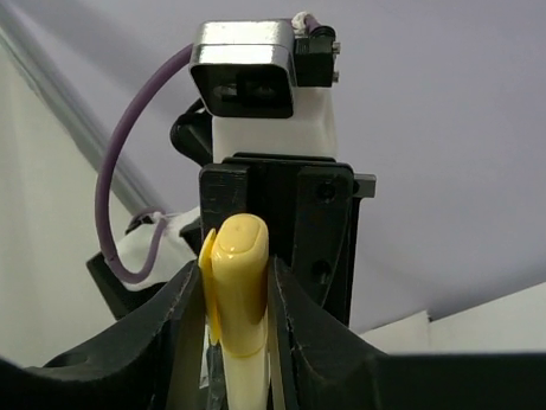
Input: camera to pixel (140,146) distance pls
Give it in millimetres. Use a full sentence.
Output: In this image, the depth of pixel (140,146) is roughly 808 mm.
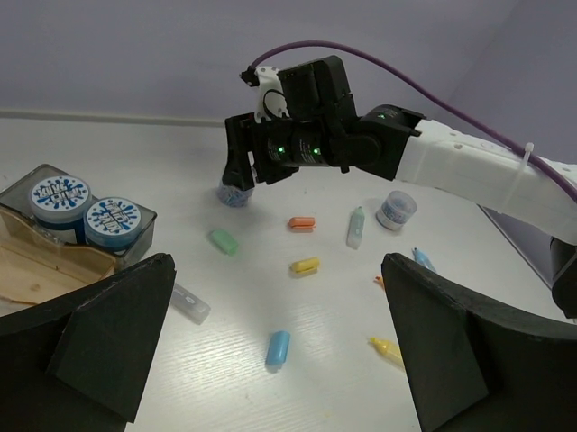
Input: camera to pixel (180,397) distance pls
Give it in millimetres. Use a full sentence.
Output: In this image, the depth of pixel (180,397) is roughly 380 mm.
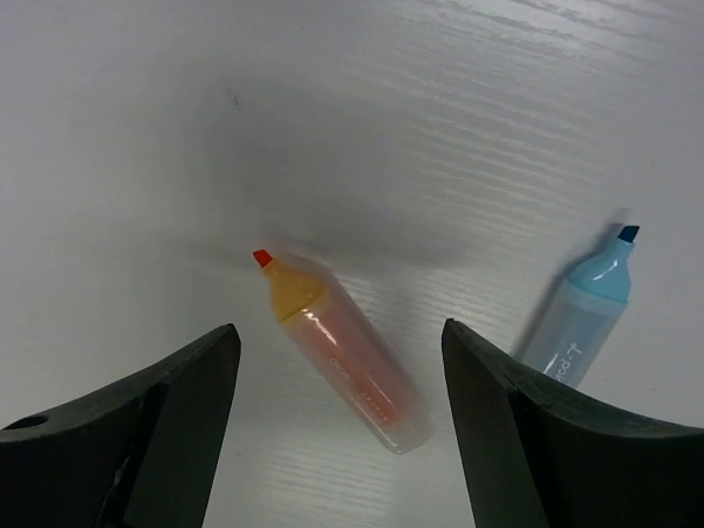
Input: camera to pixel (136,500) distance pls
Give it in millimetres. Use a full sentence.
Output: In this image, the depth of pixel (136,500) is roughly 79 mm.
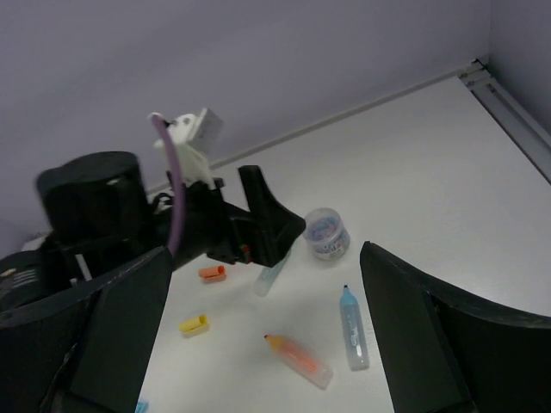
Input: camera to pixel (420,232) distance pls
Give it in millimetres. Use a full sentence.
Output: In this image, the depth of pixel (420,232) is roughly 467 mm.
